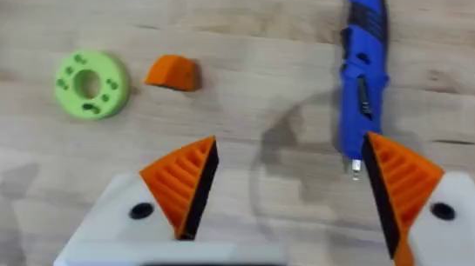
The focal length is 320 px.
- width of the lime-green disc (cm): 9.3
